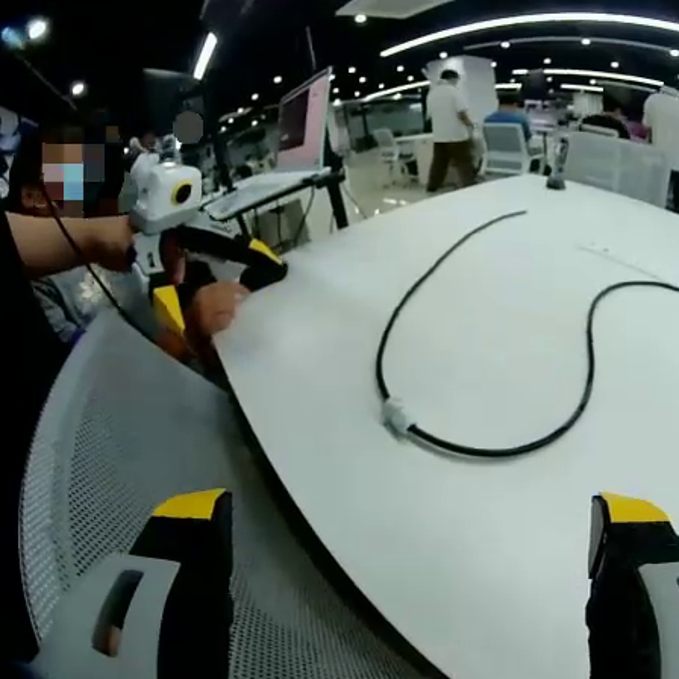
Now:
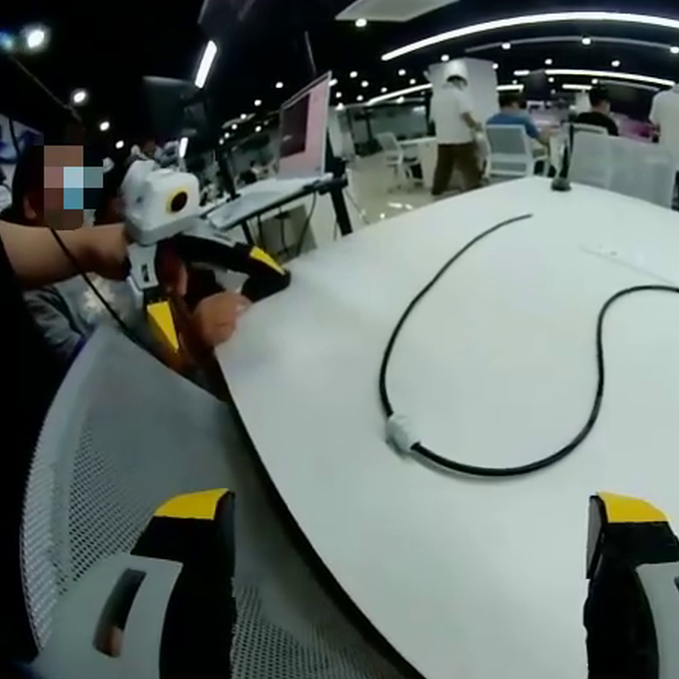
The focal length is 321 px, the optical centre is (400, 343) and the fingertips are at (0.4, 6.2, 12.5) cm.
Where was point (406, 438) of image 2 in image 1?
[403, 420]
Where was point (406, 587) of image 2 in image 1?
[404, 567]
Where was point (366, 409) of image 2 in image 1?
[362, 393]
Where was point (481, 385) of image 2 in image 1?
[474, 371]
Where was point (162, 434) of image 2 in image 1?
[162, 419]
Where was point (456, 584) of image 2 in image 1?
[453, 564]
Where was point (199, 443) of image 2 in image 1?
[196, 429]
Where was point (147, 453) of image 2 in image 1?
[146, 438]
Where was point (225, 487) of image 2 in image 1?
[222, 483]
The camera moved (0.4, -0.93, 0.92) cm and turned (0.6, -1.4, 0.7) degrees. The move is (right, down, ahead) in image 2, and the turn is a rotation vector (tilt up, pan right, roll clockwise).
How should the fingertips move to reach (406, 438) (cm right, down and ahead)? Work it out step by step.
In image 1: (403, 420)
Lens distortion: too large to triangulate
Depth by eye ≈ 24.6 cm
Right of the camera ≈ 0.5 cm
Down from the camera ≈ 7.5 cm
From the fingertips = (right, down, depth) − fingertips = (0.5, 7.5, 24.6) − (0.4, 6.2, 12.5) = (0.1, 1.3, 12.1) cm
Between the fingers? no
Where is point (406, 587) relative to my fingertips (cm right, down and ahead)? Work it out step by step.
In image 1: (404, 567)
Lens distortion: too large to triangulate
Depth by eye ≈ 16.5 cm
Right of the camera ≈ 0.4 cm
Down from the camera ≈ 15.9 cm
From the fingertips = (right, down, depth) − fingertips = (0.4, 15.9, 16.5) − (0.4, 6.2, 12.5) = (0.0, 9.7, 4.0) cm
Between the fingers? no
